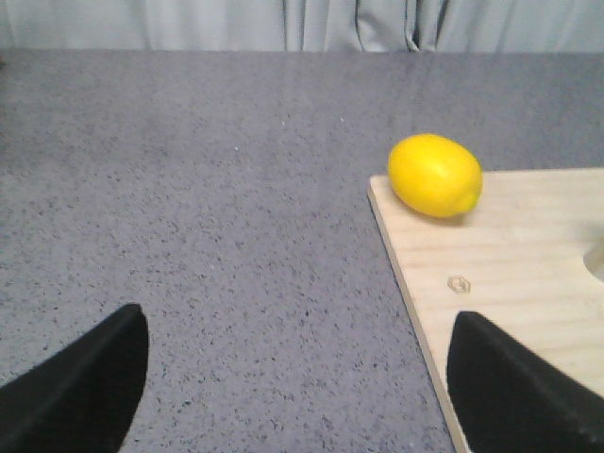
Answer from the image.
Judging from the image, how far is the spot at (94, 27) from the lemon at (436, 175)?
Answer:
53.7 cm
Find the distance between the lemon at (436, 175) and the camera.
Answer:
38.0 cm
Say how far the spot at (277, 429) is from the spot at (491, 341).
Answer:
22.9 cm
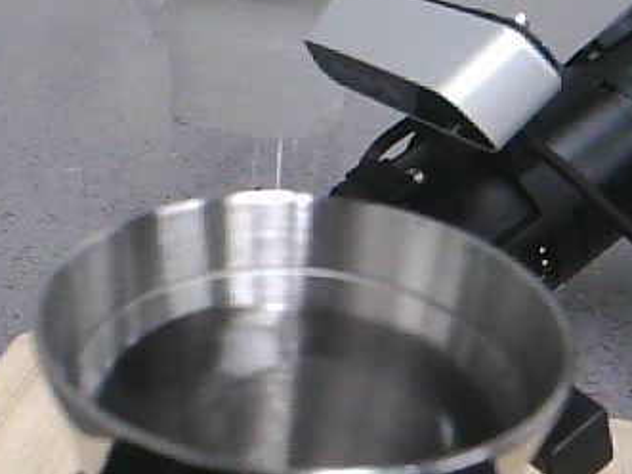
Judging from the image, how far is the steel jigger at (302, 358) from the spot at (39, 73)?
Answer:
58.8 cm
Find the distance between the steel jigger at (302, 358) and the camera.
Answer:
10.9 cm
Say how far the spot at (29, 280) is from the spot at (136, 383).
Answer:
32.2 cm
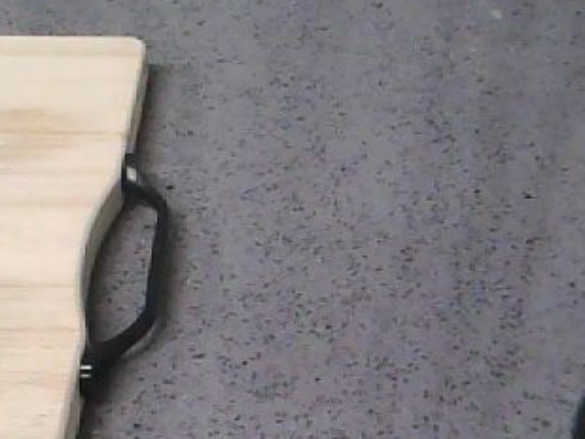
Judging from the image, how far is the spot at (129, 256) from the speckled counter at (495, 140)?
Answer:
16.7 cm
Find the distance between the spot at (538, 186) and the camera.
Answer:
38.4 cm
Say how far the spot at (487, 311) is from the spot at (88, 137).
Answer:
17.5 cm
